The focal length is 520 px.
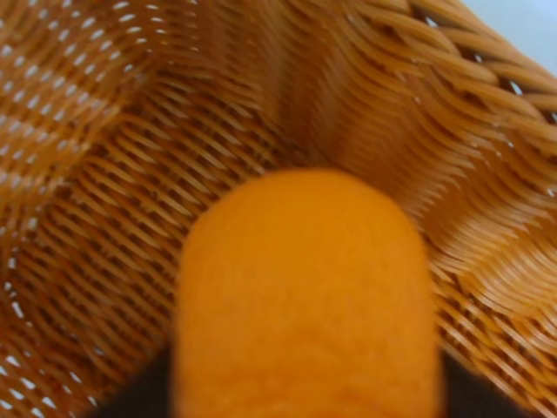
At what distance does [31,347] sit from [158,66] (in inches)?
4.49

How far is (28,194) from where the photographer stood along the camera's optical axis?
19.1 centimetres

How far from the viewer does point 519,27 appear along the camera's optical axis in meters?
0.206

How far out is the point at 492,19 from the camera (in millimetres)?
207

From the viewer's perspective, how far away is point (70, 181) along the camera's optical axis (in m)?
0.200

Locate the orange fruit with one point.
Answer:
[305, 295]

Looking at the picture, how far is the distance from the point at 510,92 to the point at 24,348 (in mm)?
183

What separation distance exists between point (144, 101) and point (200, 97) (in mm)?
22

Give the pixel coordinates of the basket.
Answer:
[131, 174]

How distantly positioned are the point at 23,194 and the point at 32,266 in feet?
0.091

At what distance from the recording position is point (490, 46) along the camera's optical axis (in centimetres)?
11.6

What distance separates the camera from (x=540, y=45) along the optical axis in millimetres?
205

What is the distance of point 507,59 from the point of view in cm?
11.6

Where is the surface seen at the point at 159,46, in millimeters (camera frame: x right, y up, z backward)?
(-40, 57, -183)

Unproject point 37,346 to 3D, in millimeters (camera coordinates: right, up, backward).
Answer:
(-89, -50, -198)

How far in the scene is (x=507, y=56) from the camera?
4.57 inches
